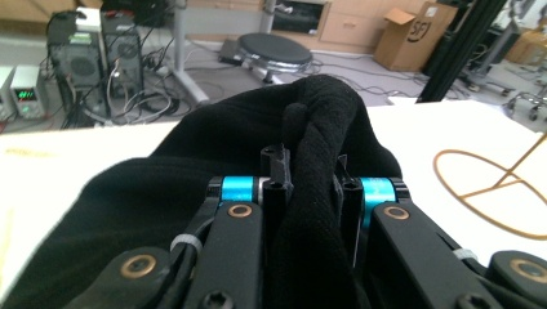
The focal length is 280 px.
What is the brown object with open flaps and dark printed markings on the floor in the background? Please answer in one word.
Box
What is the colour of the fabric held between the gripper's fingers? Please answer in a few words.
Black
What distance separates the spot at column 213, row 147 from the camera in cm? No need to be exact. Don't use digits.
seventeen centimetres
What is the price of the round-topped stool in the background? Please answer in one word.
Unknown
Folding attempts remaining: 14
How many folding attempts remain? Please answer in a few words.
14 attempts
